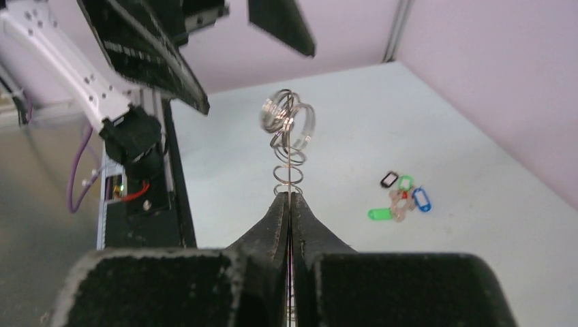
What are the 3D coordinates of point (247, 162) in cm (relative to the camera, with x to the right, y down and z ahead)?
(-9.2, -0.5, 61.8)

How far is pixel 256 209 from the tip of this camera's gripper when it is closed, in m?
0.402

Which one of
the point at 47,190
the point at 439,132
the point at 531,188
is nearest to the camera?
the point at 47,190

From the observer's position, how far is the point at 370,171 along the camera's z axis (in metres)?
0.615

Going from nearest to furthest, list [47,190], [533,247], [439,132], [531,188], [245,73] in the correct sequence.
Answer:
[533,247]
[47,190]
[531,188]
[439,132]
[245,73]

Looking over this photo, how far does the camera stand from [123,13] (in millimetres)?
157

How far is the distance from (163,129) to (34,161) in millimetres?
255

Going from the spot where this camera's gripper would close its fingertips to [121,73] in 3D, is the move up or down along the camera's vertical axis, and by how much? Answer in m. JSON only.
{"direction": "up", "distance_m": 0.079}

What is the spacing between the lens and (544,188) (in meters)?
0.604

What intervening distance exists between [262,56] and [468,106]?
56.6 cm

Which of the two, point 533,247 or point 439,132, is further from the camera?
point 439,132

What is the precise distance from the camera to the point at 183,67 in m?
0.166

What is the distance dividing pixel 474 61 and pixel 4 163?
105.7cm

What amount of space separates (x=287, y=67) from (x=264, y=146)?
1.149 feet

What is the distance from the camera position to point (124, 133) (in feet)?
1.524

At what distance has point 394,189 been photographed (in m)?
0.583

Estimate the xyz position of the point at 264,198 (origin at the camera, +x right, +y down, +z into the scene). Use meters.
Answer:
(-0.051, 0.064, 0.553)

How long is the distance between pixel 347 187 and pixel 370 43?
0.569m

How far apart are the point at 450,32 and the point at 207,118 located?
0.652 m

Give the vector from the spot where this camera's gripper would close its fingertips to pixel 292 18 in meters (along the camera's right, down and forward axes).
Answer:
(0.001, -0.123, 0.062)

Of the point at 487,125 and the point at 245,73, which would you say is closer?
the point at 487,125

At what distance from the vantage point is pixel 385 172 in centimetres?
61.4

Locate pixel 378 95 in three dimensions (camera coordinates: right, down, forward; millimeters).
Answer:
(239, -190, 803)

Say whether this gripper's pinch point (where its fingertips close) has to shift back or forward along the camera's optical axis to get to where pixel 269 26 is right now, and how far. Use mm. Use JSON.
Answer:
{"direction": "forward", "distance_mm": 82}

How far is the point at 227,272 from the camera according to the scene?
0.108 feet

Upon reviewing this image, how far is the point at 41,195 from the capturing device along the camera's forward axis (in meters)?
0.539

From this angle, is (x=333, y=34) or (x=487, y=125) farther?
(x=333, y=34)
